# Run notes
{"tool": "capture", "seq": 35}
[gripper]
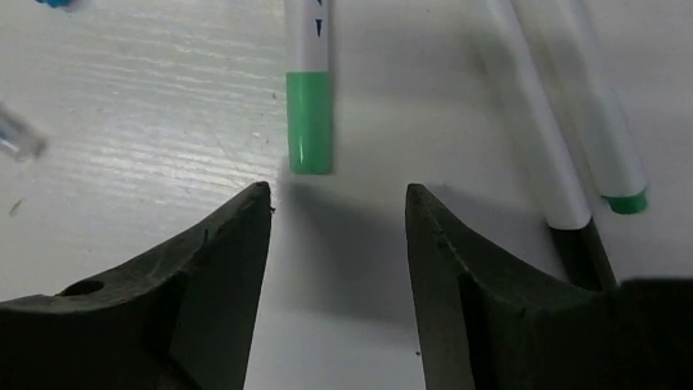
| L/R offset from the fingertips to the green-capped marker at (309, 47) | 9 millimeters to the left. |
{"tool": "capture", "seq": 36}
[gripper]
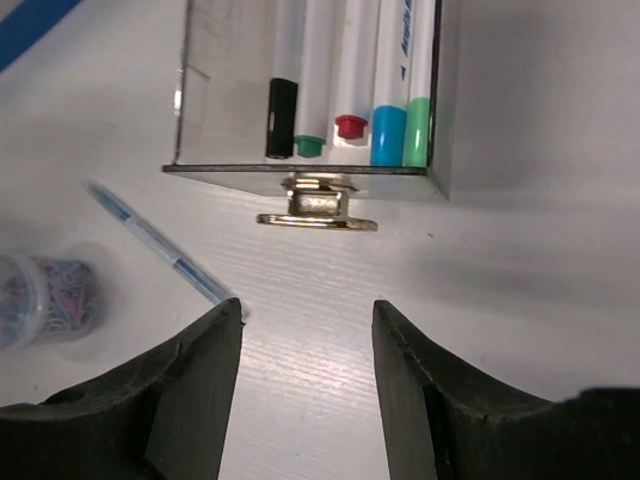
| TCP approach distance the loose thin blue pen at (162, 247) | 114 millimeters. |
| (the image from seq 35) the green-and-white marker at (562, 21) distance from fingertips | 84 millimeters. |
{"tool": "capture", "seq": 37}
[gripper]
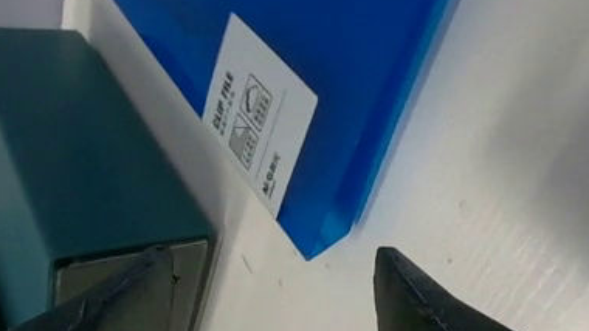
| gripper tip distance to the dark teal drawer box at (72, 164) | 198 millimeters. |
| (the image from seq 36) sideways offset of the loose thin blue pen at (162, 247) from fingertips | 98 millimeters to the left. |
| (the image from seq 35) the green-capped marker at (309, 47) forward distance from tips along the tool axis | 39 millimeters. |
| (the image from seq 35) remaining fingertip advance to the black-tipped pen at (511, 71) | 29 millimeters. |
